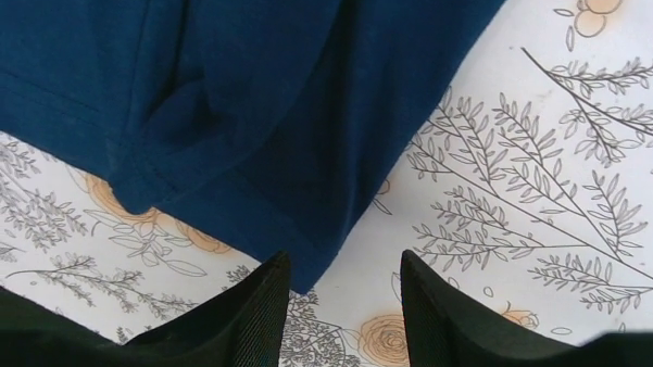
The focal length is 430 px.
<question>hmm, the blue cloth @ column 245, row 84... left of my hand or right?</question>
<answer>Left.</answer>
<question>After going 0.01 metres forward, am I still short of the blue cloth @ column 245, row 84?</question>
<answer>Yes.</answer>
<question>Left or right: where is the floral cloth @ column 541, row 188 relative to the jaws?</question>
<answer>Right.</answer>
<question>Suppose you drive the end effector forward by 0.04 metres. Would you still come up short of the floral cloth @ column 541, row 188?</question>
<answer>No.</answer>
